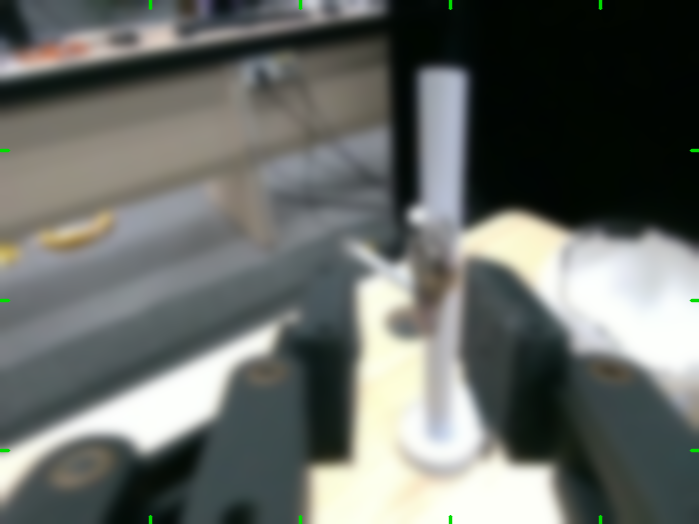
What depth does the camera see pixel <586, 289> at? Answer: 383 mm
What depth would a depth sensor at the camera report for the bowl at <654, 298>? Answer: 368 mm
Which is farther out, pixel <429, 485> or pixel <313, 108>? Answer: Pixel <313, 108>
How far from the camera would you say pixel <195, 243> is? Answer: 1966 mm
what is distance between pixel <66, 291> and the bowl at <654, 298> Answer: 1877 mm
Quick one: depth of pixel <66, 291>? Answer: 1753 mm
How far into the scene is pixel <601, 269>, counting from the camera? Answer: 377 mm
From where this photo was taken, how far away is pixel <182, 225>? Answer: 2104 mm
